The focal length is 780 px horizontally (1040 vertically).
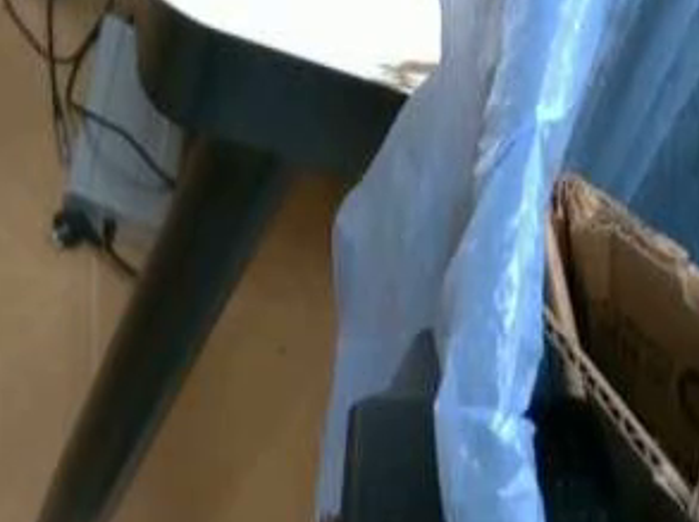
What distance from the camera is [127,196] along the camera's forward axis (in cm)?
104.5

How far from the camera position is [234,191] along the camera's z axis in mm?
369

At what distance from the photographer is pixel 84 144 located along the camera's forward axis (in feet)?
3.42

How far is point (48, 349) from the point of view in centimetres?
94.7

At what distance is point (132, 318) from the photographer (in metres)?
0.43

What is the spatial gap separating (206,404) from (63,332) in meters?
0.19

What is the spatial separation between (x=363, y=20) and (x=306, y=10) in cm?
1.9

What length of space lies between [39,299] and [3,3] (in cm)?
35.8

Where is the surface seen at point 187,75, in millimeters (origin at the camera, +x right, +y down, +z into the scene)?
(-50, -42, 248)

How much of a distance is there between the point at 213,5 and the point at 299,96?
40mm

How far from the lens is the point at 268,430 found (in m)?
1.04

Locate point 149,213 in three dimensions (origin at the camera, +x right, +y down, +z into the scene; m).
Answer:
(-0.263, -0.044, 1.050)

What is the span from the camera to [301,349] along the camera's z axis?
1.12 meters

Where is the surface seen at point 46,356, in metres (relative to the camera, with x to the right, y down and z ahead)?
(-0.361, 0.088, 0.944)

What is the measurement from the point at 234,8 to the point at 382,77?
5.0 cm

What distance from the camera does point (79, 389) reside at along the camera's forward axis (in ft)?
3.10

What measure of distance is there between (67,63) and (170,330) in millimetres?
810

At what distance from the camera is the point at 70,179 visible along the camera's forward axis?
1.02 meters
